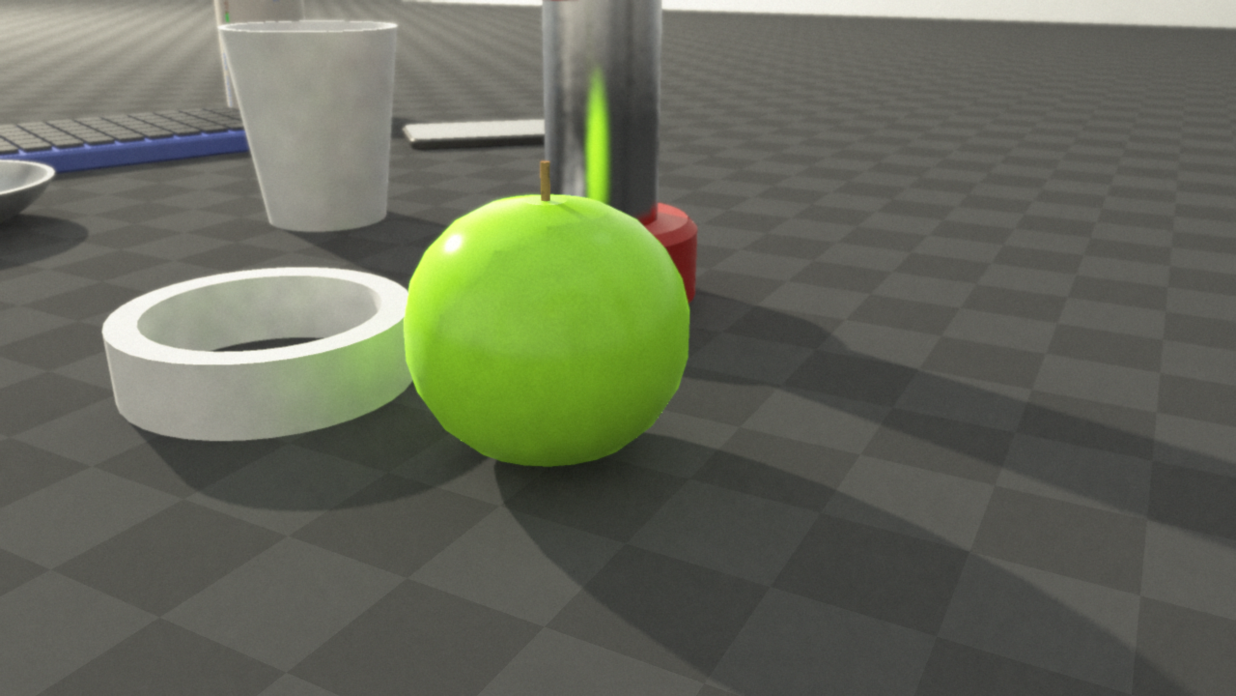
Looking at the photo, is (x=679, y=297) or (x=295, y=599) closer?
(x=295, y=599)

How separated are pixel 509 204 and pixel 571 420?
0.198ft

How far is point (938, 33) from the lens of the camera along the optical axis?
1.920m

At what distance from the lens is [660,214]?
40.9 cm

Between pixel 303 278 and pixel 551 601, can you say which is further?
pixel 303 278

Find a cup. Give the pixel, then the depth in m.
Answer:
(316,117), 0.487 m

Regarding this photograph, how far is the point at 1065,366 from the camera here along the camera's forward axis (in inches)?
13.82

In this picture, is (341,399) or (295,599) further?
(341,399)

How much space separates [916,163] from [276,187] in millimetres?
427

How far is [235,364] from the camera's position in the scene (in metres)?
0.285

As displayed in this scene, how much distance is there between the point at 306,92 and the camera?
0.481 meters

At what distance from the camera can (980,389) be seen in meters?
0.332

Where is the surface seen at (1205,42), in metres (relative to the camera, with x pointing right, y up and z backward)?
(1.032, 0.537, -1.762)

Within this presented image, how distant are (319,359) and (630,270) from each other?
0.103 metres

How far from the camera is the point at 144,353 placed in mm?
292

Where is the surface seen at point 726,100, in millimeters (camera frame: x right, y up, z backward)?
(108, 247, -1001)

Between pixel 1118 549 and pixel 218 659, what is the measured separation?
206 mm

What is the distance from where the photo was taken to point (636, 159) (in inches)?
14.87
